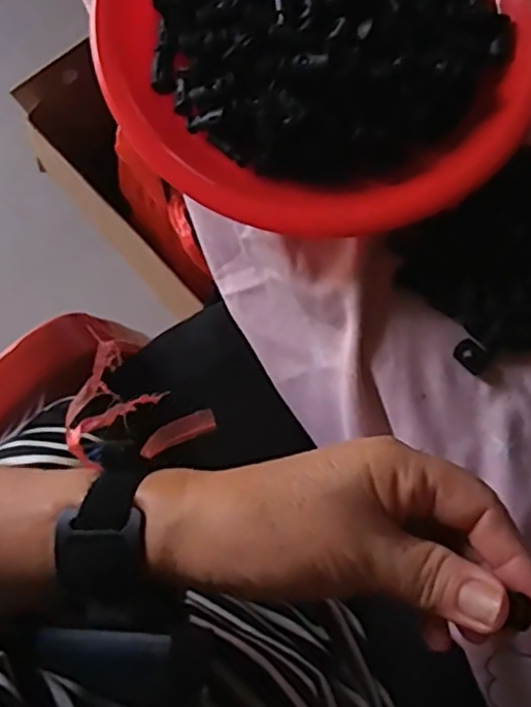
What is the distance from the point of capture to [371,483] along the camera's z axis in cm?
25.4

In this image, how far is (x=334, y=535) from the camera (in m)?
0.246

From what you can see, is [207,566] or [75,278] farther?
[75,278]

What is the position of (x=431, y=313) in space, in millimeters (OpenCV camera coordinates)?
(96, -24, 363)

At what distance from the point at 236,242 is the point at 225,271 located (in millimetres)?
25

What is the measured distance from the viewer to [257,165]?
35.3cm

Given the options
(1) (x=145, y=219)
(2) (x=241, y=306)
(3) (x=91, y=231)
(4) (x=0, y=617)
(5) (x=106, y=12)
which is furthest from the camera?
(3) (x=91, y=231)

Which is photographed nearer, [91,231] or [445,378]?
[445,378]

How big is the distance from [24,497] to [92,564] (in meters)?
0.043

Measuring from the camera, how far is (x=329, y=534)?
0.245m

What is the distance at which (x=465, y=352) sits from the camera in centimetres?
36.2

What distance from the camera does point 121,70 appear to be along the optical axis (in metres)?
0.358

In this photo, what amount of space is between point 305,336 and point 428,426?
93 millimetres

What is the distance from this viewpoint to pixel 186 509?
0.858 ft

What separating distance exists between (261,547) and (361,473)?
4.7 centimetres

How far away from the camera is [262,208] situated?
1.157 feet

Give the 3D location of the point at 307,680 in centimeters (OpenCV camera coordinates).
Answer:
(2.3, 16.6, 34.7)

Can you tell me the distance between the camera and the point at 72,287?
0.884 meters

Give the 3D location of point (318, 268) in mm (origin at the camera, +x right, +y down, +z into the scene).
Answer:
(31, -51, 371)

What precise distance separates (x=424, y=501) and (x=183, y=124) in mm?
246

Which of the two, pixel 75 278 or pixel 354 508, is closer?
pixel 354 508

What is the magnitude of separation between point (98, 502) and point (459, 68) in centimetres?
28.6

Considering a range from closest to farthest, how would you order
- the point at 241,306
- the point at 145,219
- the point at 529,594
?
the point at 529,594, the point at 241,306, the point at 145,219
